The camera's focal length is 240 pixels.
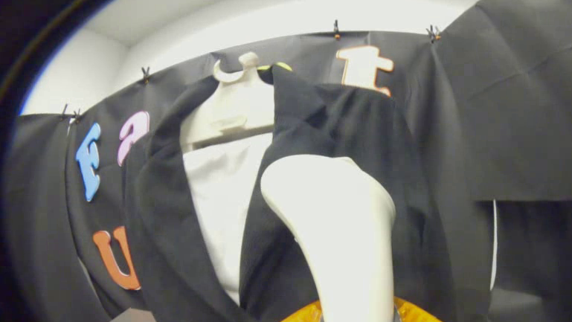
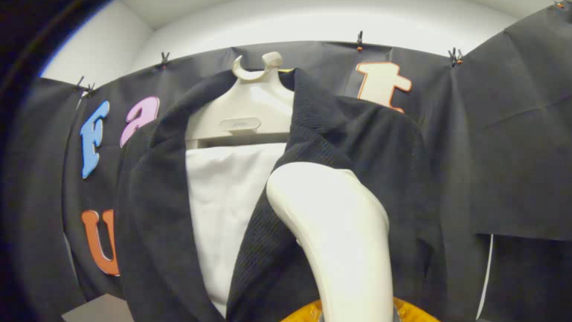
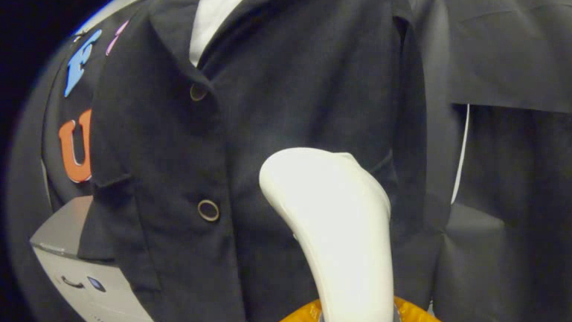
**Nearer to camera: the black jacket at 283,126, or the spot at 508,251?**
The black jacket at 283,126 is nearer.

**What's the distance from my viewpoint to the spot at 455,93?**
Its depth is about 22.1in.

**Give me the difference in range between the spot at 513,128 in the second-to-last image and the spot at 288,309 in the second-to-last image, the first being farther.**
Looks like 9.4in.

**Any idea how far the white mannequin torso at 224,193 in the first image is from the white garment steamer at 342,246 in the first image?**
roughly 6.5in

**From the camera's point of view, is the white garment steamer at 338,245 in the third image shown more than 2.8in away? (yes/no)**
Yes.

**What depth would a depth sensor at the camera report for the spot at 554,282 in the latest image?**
The depth is 8.0in.

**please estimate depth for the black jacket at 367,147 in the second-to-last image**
Depth: 8.3in.

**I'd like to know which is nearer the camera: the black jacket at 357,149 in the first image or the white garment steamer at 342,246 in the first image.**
The white garment steamer is in front.

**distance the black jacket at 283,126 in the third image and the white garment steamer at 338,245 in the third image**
They're about 5.1in apart.

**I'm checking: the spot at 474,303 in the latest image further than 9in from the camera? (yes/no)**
Yes.

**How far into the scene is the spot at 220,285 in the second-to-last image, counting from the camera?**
Its depth is about 7.5in.

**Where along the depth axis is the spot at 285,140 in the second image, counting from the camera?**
Close to 9.9in.

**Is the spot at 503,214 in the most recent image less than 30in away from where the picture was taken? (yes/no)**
Yes.

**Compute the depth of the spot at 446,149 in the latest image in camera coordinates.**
I'd estimate 25.0in.

